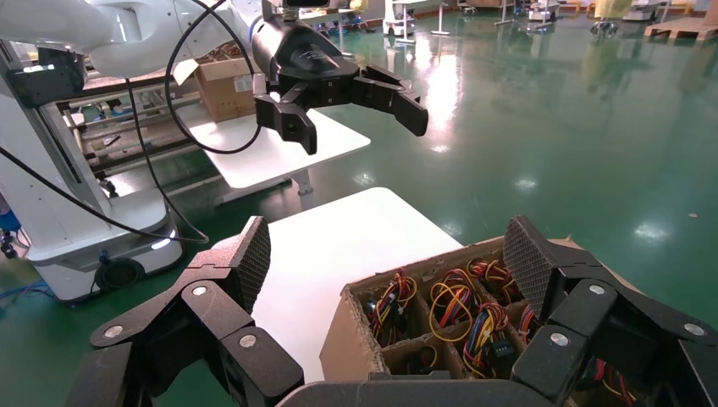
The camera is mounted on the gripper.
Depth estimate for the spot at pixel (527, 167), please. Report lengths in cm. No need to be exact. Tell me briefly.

The distance from the camera to the spot at pixel (527, 167) is 240 centimeters.

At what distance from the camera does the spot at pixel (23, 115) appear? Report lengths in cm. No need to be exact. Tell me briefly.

The distance from the camera to the spot at pixel (23, 115) is 132 centimeters.

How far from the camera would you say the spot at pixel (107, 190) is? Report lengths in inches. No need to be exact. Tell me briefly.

The estimated depth of the spot at pixel (107, 190) from the camera is 96 inches.

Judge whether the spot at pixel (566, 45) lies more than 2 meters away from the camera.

Yes.

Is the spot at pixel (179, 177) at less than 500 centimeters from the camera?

Yes.

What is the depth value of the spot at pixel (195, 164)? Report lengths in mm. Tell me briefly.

The estimated depth of the spot at pixel (195, 164) from the camera is 2720 millimeters.

